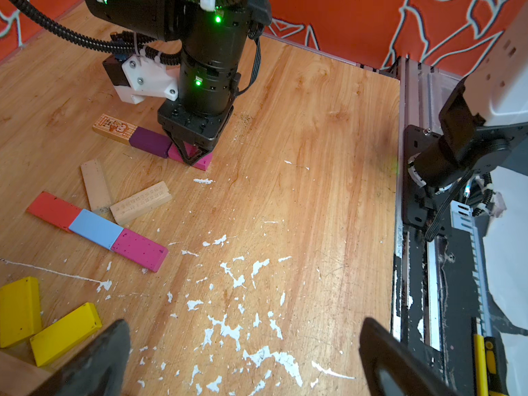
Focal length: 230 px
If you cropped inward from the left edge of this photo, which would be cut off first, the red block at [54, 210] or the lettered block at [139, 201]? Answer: the red block
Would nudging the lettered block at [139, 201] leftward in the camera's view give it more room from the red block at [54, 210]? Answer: no
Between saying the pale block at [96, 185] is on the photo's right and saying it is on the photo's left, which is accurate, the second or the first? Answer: the second
